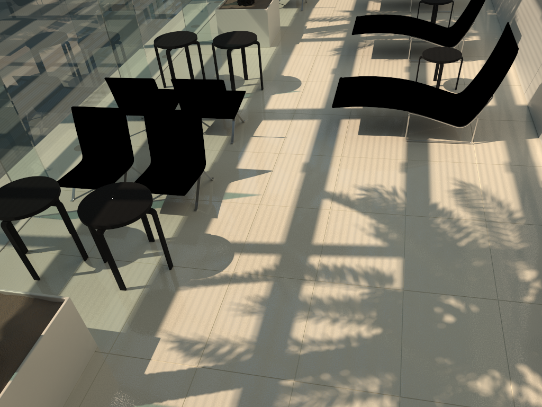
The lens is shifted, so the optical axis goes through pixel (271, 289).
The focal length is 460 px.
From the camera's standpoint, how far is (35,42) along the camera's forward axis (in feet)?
17.3

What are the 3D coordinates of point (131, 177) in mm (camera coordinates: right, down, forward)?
(-1808, -1448, 5961)

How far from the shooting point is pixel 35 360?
329 centimetres

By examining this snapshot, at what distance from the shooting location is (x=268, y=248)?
4813 mm

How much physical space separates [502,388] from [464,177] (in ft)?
9.41

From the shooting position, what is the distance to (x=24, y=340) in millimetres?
3377

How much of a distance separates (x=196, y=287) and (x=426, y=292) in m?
2.18

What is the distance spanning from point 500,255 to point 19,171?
5081 mm

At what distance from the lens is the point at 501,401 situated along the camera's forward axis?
345cm

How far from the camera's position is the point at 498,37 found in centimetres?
832

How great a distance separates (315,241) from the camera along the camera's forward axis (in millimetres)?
4843

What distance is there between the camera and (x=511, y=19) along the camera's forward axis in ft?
26.8

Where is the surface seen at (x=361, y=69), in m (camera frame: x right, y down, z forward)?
(1.53, -3.72, 7.80)

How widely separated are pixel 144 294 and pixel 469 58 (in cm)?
689

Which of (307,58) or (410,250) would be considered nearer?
(410,250)

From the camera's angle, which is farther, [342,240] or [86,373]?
[342,240]

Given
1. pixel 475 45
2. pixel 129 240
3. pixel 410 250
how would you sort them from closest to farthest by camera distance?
pixel 410 250, pixel 129 240, pixel 475 45

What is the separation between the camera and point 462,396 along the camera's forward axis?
3.50 m

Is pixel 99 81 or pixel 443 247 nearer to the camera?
pixel 443 247

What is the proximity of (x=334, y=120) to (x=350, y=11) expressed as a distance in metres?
4.88

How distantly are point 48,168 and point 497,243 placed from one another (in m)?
5.23

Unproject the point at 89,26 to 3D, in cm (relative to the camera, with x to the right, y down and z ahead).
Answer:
(-243, -351, 617)

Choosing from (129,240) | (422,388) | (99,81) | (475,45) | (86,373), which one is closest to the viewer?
(422,388)
